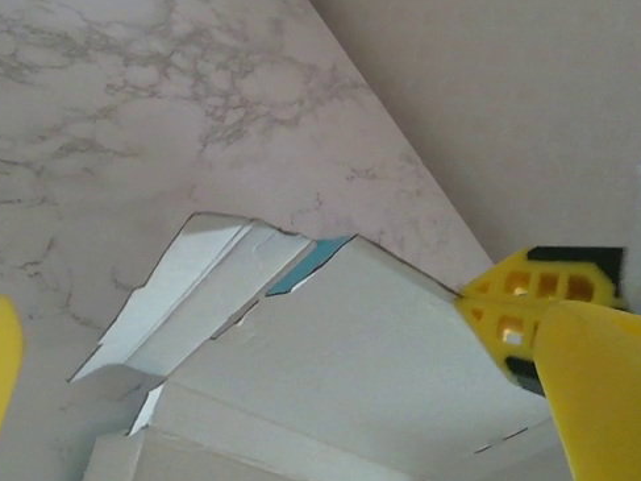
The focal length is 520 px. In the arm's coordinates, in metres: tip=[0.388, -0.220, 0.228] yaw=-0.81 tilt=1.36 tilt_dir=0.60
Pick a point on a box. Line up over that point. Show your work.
Box: pixel (407, 352)
Spot straight below the gripper: below the picture
Error right in the picture ≈ 0.143 m
Error up in the picture ≈ 0.068 m
Picture right, in the arm's axes = (cos(yaw), sin(yaw)) = (cos(-0.81), sin(-0.81)) = (0.689, -0.724)
Picture up, in the arm's axes = (-sin(yaw), cos(yaw)) = (0.724, 0.689)
Move = error right × picture right + error up × picture up = 0.143 × (0.689, -0.724) + 0.068 × (0.724, 0.689) = (0.148, -0.057) m
Goal = tip + move = (0.388, -0.220) + (0.148, -0.057) = (0.536, -0.277) m
Length of the move = √(0.148² + (-0.057)²) = 0.159 m
Already lined up (within 0.02 m)? 0.159 ≥ 0.02, so no
